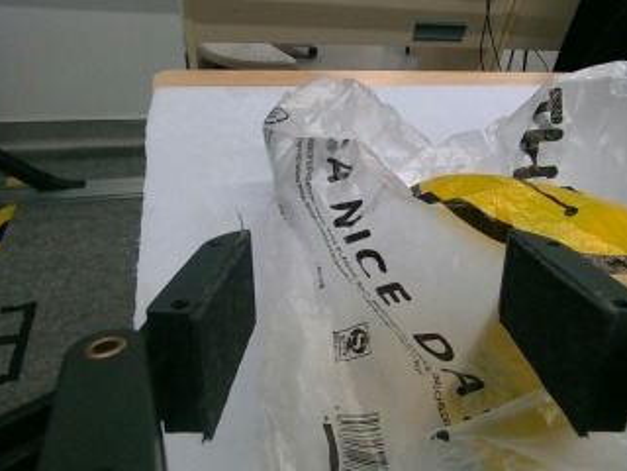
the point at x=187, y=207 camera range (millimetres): 301
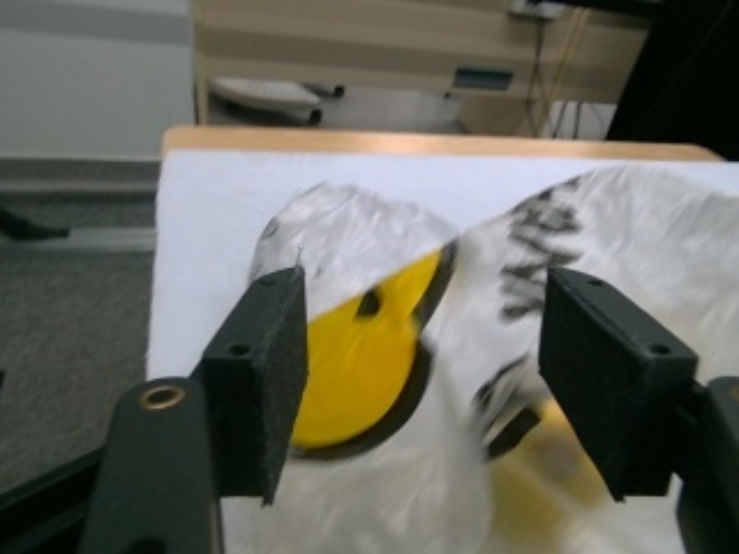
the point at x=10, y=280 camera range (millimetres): 1146
